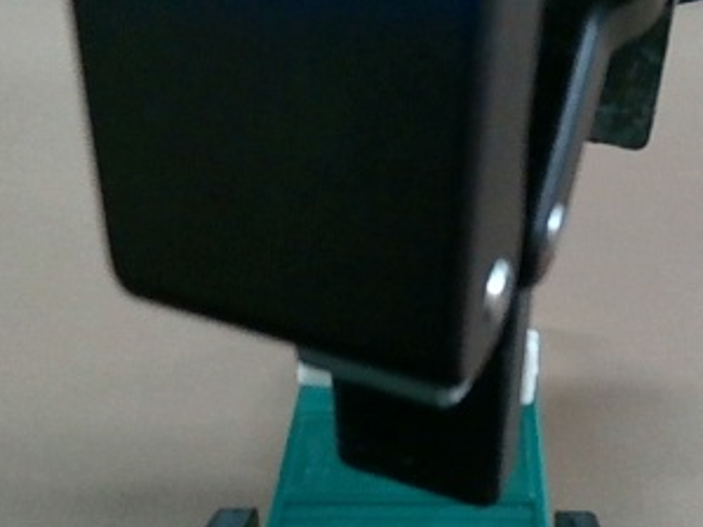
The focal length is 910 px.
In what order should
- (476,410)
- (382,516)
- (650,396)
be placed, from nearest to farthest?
1. (476,410)
2. (382,516)
3. (650,396)

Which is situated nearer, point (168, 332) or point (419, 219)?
point (419, 219)

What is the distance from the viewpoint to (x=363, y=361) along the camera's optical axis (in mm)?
82

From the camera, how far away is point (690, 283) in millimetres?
246

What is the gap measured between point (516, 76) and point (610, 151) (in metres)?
0.27

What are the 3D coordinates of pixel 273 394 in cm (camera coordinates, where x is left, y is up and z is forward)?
(1.7, -3.0, 21.6)

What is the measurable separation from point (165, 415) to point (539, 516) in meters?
0.10

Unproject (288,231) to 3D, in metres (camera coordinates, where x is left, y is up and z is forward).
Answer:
(0.005, 0.003, 0.079)

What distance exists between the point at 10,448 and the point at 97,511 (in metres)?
0.03

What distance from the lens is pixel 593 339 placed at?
225 millimetres

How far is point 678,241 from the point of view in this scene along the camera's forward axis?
0.27 m

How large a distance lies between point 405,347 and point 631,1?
0.141 feet

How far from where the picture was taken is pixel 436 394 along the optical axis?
0.08 meters

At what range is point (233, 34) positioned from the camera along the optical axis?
7.3 centimetres

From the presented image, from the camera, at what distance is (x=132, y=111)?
0.262ft

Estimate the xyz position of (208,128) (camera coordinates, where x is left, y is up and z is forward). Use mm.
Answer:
(12, 11, 78)

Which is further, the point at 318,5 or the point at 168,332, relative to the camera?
the point at 168,332

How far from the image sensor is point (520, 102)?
74 mm

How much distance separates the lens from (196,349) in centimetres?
23.4

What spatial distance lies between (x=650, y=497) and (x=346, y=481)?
69mm

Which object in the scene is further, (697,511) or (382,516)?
(697,511)

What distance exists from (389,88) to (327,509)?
0.287 ft

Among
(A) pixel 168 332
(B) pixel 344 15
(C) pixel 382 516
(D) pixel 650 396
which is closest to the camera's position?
(B) pixel 344 15
